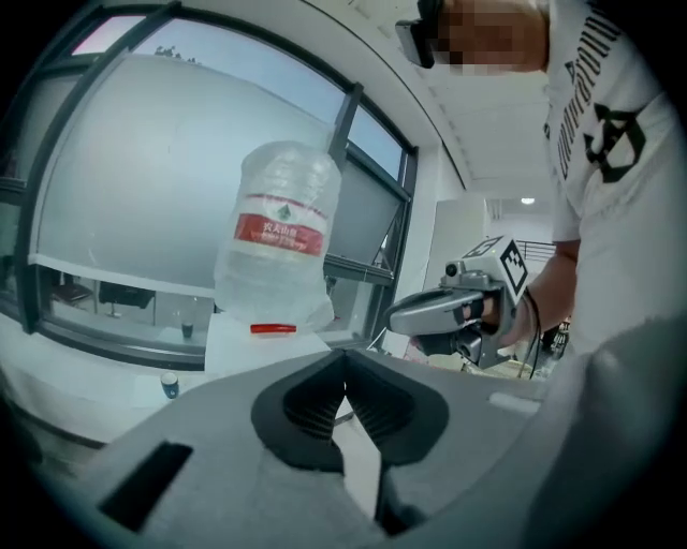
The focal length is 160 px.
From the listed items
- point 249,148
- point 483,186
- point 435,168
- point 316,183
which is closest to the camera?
point 316,183

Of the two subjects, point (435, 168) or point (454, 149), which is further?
point (454, 149)

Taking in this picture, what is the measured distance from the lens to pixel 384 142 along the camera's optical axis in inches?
51.82

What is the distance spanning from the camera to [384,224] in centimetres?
144.2

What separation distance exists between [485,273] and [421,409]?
0.571ft

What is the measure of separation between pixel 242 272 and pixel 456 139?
8.292ft

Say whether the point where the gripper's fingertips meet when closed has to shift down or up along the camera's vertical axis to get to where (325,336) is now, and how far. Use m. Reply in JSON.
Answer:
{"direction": "down", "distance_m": 0.513}

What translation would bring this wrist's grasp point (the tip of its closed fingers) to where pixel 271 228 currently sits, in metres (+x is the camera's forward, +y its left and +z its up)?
(0.188, 0.150, 0.139)

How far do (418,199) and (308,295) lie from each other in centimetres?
153.4

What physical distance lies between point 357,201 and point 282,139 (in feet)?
2.194

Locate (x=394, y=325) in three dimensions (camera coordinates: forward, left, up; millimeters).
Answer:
(162, -54, -56)

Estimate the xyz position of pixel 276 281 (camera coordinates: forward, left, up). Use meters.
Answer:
(0.323, 0.139, -0.019)

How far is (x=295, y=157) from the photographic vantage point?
30.4 cm

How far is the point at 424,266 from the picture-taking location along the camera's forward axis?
51.06 inches

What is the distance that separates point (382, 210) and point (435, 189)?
56.6 centimetres

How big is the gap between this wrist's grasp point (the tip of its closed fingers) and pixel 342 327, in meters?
1.466

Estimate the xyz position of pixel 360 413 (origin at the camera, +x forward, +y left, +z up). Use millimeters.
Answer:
(81, -10, -86)

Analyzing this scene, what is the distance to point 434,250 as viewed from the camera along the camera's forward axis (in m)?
1.260

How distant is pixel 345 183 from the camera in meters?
1.071

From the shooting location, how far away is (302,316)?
387 mm

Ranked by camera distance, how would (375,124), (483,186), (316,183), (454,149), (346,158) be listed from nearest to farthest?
(316,183)
(346,158)
(375,124)
(454,149)
(483,186)

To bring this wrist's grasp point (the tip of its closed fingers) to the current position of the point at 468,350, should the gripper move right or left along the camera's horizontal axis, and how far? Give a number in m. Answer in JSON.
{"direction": "right", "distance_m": 0.142}

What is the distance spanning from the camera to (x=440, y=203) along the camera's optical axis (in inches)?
49.59

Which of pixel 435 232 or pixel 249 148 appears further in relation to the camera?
pixel 435 232

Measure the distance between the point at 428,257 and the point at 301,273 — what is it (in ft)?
4.106

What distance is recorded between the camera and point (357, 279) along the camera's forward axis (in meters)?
1.193
